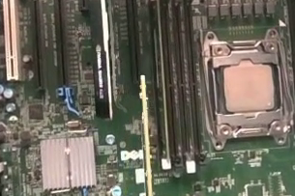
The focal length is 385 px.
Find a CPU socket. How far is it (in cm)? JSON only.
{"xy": [248, 88], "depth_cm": 33.0}
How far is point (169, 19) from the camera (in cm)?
33.1
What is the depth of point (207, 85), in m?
0.332
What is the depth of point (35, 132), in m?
0.324
